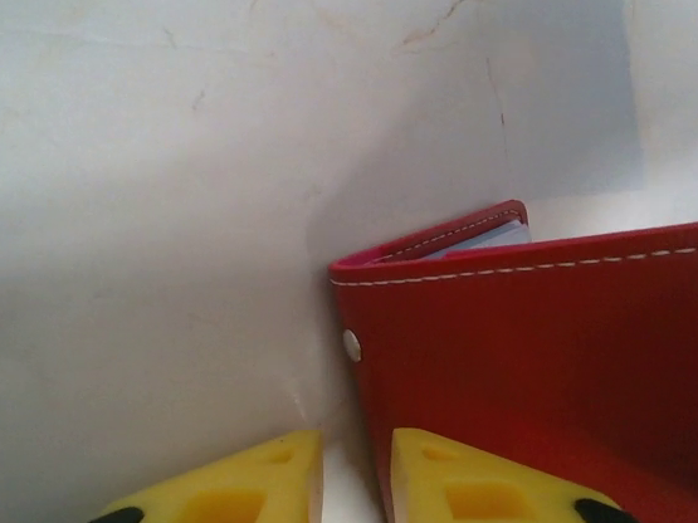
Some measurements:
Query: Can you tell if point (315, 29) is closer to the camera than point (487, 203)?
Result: yes
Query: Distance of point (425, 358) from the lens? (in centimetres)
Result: 8.7
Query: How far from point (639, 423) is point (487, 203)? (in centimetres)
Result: 7.6
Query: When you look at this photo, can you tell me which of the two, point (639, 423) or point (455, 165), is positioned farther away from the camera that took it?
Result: point (455, 165)
